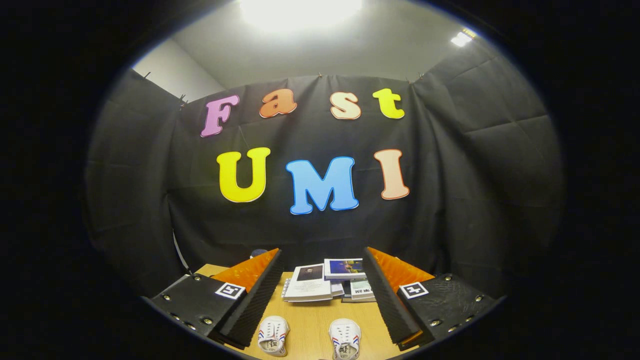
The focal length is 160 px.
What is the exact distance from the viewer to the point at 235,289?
66 mm

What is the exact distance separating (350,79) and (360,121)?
486 mm

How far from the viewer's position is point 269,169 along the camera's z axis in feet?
2.794

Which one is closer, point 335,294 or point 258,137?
point 335,294

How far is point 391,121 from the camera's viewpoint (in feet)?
3.023

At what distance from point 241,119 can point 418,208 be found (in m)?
1.270

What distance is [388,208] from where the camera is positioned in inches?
33.42

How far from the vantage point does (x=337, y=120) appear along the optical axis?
910mm

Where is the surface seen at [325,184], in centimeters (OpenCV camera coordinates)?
(0.3, -1.4, 84.8)

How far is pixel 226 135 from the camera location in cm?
87.5

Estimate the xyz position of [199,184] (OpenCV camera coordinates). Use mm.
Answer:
(-795, -13, 820)

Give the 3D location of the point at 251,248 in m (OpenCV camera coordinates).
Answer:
(-0.416, 0.404, 0.801)

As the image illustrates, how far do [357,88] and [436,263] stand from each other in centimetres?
142.0

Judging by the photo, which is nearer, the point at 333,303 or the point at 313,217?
the point at 333,303

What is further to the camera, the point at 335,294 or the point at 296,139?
the point at 296,139

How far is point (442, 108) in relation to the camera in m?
0.698

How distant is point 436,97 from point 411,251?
114.3 centimetres

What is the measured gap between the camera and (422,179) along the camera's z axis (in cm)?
84.3

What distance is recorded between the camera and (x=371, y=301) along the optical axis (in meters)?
0.430

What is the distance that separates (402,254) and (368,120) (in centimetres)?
96.4

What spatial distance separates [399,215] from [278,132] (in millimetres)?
885
